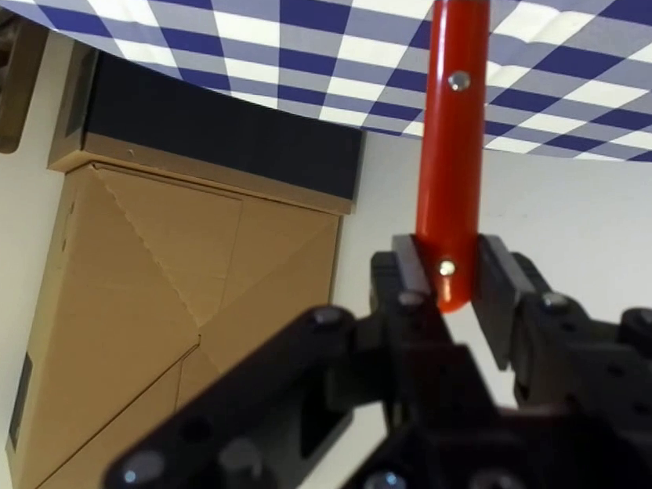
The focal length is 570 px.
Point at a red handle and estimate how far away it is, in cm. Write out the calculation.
Position in the image: (459, 36)
Edges: (422, 152), (481, 156)
Span in the image = sqrt((481 - 422)^2 + (156 - 152)^2) = 59 px
Real span ≈ 1.5 cm
Depth = focal length * real span / span in the image = 570 * 1.5 / 59 = 14.5 cm
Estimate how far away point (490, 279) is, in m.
0.15
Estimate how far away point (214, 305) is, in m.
1.08
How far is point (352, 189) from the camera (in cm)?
121.2
